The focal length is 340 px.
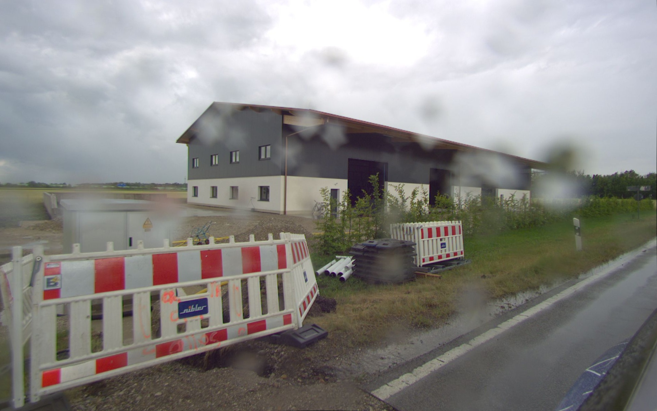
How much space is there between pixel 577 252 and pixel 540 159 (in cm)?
5067

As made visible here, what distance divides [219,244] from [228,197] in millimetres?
23135

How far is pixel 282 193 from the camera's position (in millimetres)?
27362

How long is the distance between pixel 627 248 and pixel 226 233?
46.5 ft

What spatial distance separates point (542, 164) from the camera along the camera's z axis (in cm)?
6223

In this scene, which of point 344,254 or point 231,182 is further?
point 231,182

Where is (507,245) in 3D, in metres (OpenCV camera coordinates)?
(6.80, 1.56, 12.55)

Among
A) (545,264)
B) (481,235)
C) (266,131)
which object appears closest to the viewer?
(545,264)

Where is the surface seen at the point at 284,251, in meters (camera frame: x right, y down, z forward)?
(-1.36, 1.64, 11.61)

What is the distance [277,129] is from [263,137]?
2.21 meters

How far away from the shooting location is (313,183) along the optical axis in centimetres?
2936

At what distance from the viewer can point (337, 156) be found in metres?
31.1

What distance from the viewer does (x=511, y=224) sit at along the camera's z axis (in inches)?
667

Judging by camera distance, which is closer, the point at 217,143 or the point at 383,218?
the point at 383,218

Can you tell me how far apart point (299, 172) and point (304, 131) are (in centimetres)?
338

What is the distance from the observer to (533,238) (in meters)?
14.6

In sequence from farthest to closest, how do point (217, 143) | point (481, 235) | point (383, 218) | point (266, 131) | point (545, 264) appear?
point (217, 143)
point (266, 131)
point (481, 235)
point (383, 218)
point (545, 264)

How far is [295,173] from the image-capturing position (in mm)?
28096

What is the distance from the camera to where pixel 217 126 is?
120ft

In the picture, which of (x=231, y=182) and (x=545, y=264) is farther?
(x=231, y=182)

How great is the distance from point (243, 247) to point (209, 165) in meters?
28.6

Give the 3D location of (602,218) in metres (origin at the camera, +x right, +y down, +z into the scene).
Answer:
(21.20, 1.26, 25.82)

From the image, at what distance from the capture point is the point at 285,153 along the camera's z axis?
27419 millimetres
